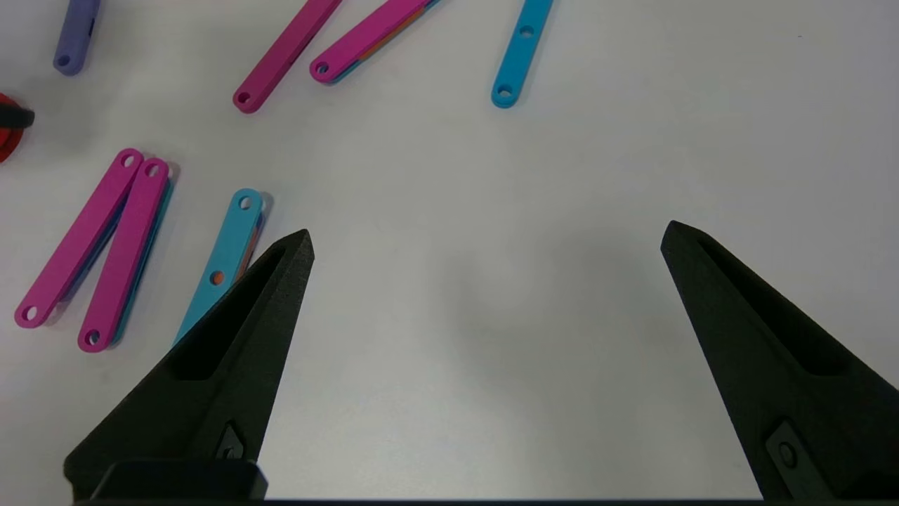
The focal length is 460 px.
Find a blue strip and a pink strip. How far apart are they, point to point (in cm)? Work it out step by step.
Blue strip: pixel (529, 43), depth ≈ 31.1 cm
Pink strip: pixel (64, 266), depth ≈ 28.8 cm
Gap across the image ≈ 33.5 cm
Depth gap = 31.1 − 28.8 = 2.3 cm
Total distance = √(gap across the image² + depth gap²) = √(33.5² + 2.3²) = 33.6 cm
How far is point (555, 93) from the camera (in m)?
0.307
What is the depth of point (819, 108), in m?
0.289
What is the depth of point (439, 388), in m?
0.258
